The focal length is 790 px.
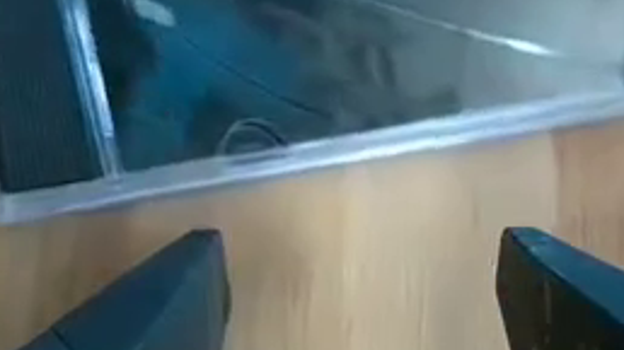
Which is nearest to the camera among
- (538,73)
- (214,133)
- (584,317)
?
(584,317)

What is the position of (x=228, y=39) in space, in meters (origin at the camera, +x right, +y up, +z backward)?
(-0.012, 0.020, -0.114)

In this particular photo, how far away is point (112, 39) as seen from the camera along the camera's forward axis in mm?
107

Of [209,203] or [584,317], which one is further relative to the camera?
[209,203]

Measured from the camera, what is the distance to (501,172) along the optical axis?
13.6cm

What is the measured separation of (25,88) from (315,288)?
0.161ft

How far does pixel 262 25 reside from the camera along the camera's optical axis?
11.8cm

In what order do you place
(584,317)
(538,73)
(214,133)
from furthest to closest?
(538,73) → (214,133) → (584,317)

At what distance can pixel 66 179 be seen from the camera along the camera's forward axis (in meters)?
0.099

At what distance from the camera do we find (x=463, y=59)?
0.434ft

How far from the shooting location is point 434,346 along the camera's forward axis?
0.398 feet

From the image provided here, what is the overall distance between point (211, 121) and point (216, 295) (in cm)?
2.4

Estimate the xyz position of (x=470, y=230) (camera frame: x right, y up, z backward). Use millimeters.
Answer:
(26, -9, -130)

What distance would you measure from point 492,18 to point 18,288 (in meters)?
0.090

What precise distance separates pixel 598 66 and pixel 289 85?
64mm

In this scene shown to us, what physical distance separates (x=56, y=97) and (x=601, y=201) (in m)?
0.097

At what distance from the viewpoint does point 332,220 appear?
11.9 centimetres

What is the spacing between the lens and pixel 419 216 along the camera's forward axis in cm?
12.6

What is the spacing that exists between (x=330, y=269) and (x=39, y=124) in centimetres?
4.6

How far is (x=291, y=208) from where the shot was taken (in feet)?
0.383

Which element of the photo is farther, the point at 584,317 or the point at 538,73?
the point at 538,73

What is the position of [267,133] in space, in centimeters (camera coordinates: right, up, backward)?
(-0.7, 0.6, -11.3)

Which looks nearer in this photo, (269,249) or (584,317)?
(584,317)
